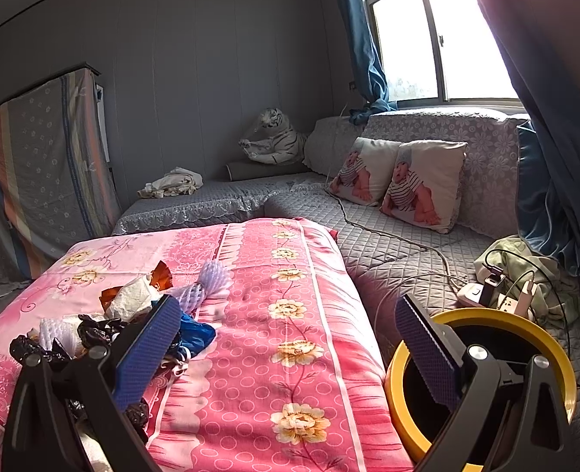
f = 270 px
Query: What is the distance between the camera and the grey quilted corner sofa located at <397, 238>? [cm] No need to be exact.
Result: 86 cm
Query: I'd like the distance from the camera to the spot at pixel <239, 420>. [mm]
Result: 195 mm
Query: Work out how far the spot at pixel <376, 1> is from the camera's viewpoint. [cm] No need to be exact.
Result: 154 cm
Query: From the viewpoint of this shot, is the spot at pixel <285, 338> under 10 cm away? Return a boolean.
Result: false
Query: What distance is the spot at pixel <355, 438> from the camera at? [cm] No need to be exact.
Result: 17 cm
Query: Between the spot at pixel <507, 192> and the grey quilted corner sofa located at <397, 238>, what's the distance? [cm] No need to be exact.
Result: 48 cm
